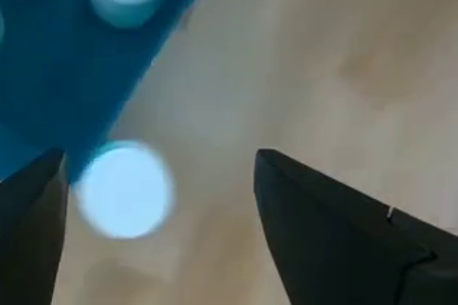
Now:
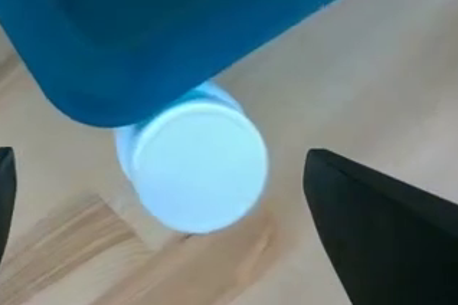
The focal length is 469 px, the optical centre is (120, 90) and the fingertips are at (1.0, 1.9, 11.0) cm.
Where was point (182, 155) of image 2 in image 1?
[113, 186]
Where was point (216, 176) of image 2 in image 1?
[140, 189]
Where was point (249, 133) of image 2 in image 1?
[146, 154]
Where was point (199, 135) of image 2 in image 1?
[117, 170]
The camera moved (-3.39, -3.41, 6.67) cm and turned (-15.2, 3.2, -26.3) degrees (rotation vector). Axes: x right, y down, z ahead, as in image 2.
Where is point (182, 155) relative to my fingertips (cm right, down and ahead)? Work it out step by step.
Same point in image 1: (113, 186)
Lens distortion: small
Without the rotation = (113, 186) rotated by (15.2, -3.2, 26.3) degrees = (74, 46)
Shift in y = 46 − 155 = -109 px
Pixels from centre = 46 − 90 = -44 px
Depth = (focal length × move down − pixels from centre × move ahead) ÷ shift = (469 × (-3.41) − (-44) × 6.67) ÷ (-109) = (-1599.29 − (-293.48)) ÷ (-109) = -1305.81 ÷ (-109) = 12.0 cm
Right of the camera = (x − centre x) × depth ÷ focal length = (182 − 120) × 12.0 ÷ 469 = 1.6 cm
Down from the camera = (y − centre y) × depth ÷ focal length = (155 − 90) × 12.0 ÷ 469 = 1.7 cm
From the fingertips = (right, down, depth) − fingertips = (1.6, 1.7, 12.0) − (1.0, 1.9, 11.0) = (0.6, -0.2, 1.0) cm
Is that point where the fingertips would close? maybe
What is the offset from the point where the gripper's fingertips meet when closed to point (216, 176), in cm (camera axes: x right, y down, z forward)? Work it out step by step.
Same point in image 1: (140, 189)
Lens distortion: small
Without the rotation = (140, 189) rotated by (15.2, -3.2, 26.3) degrees = (97, 60)
Shift in x = 97 − 216 = -119 px
Pixels from centre = 97 − 120 = -23 px
Depth = (focal length × move right − pixels from centre × move ahead) ÷ shift = (469 × (-3.39) − (-23) × 6.67) ÷ (-119) = (-1589.91 − (-153.41)) ÷ (-119) = -1436.5 ÷ (-119) = 12.1 cm
Right of the camera = (x − centre x) × depth ÷ focal length = (216 − 120) × 12.1 ÷ 469 = 2.5 cm
Down from the camera = (y − centre y) × depth ÷ focal length = (176 − 90) × 12.1 ÷ 469 = 2.2 cm
From the fingertips = (right, down, depth) − fingertips = (2.5, 2.2, 12.1) − (1.0, 1.9, 11.0) = (1.5, 0.3, 1.1) cm
Is that point where the fingertips would close? maybe
